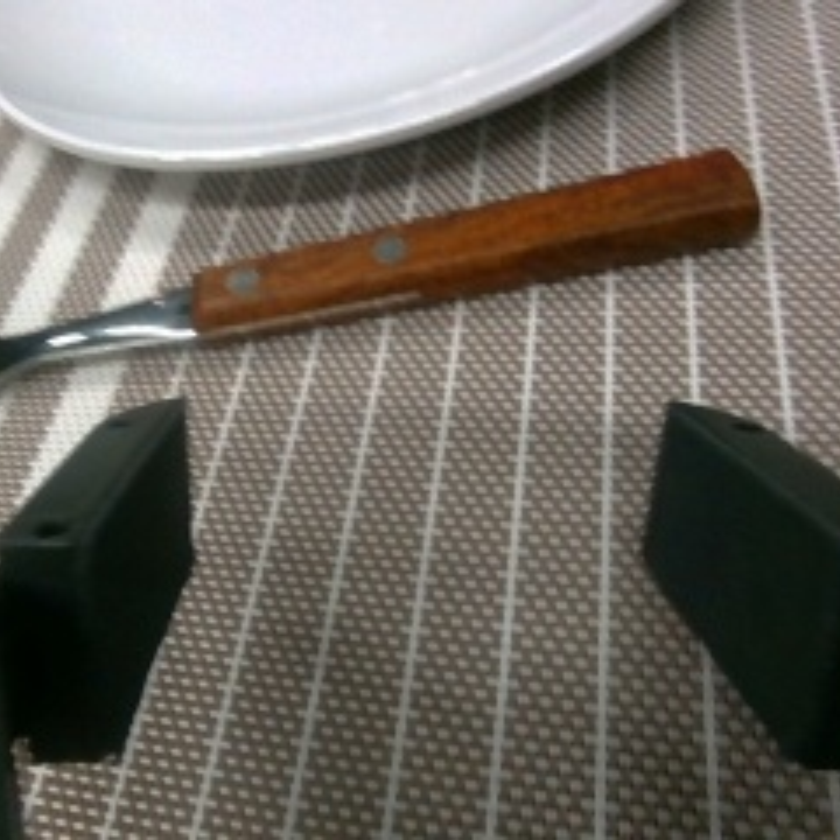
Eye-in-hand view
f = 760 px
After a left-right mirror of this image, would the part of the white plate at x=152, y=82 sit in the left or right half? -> Right
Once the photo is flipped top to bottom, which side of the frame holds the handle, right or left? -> Right
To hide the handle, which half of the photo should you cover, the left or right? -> Right
